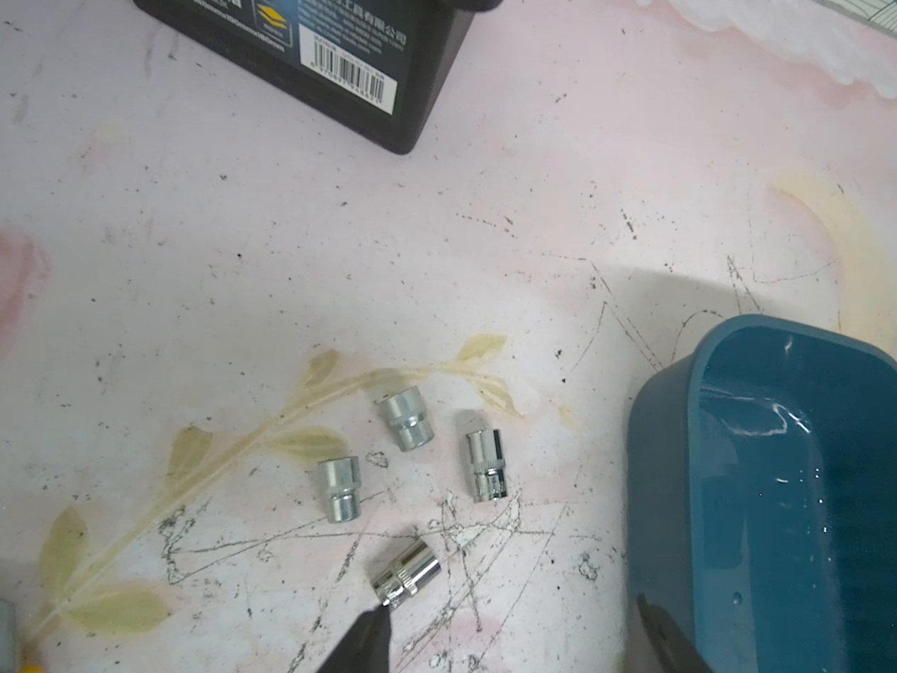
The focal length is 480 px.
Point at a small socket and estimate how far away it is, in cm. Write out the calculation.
Location: (401, 408)
Edges: (396, 394), (420, 446)
Apparent size = sqrt((420 - 396)^2 + (446 - 394)^2) = 57 px
Real size ≈ 2.3 cm
Distance from the camera = focal length * real size / apparent size = 480 * 2.3 / 57 = 19.4 cm
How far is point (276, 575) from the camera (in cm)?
18.6
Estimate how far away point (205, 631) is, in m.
0.173
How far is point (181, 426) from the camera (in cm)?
18.5
